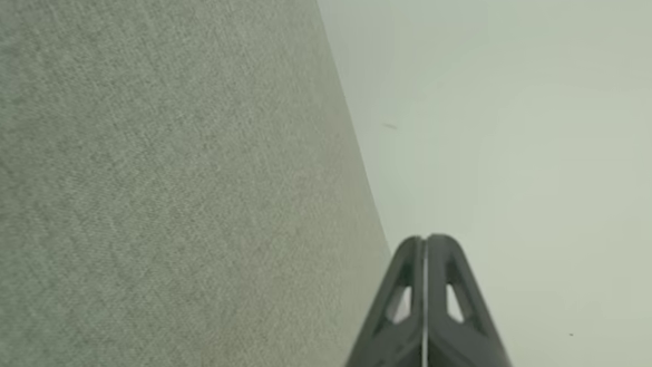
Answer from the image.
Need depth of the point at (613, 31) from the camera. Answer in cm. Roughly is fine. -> 43 cm, roughly.
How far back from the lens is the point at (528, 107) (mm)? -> Approximately 469 mm.
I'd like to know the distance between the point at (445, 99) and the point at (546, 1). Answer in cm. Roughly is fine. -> Approximately 12 cm.
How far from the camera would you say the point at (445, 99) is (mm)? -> Somewhere near 495 mm.
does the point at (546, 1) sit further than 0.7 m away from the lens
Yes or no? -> no
